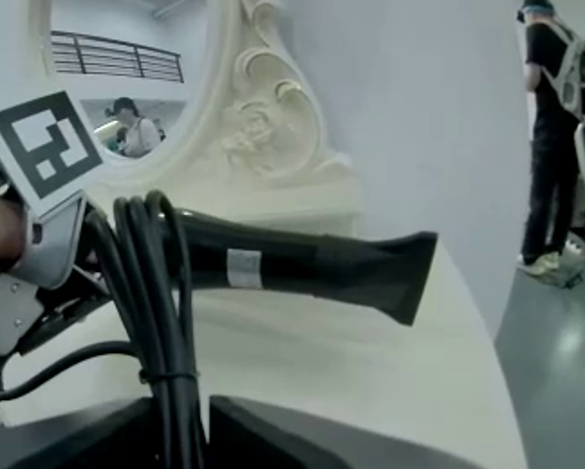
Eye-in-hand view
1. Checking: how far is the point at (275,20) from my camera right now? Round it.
Approx. 34 centimeters
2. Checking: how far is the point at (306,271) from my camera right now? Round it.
Approx. 19 centimeters
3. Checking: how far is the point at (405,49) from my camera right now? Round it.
Approx. 37 centimeters
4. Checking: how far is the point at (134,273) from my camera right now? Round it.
Approx. 9 centimeters
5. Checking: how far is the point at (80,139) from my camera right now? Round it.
Approx. 12 centimeters
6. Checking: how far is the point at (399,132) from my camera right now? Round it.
Approx. 40 centimeters
